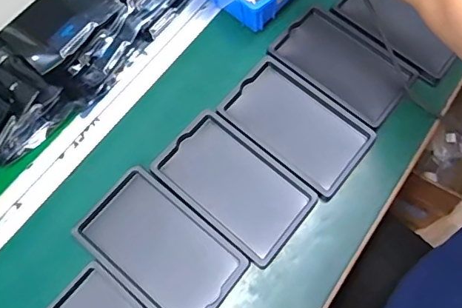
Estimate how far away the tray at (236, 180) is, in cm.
49.8
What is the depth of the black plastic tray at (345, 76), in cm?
55.5
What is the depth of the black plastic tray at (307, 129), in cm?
52.4
